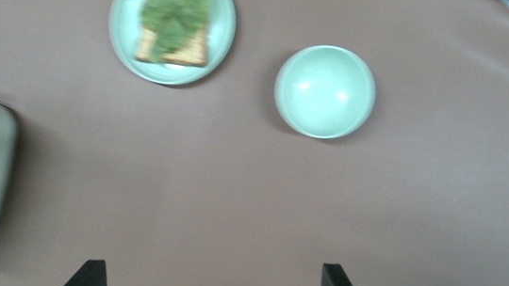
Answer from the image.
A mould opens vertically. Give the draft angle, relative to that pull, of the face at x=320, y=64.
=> 46°
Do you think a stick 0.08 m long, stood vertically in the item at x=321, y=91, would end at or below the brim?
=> no
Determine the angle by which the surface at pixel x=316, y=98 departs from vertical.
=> 88°
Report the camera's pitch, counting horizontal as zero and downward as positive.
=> 87°
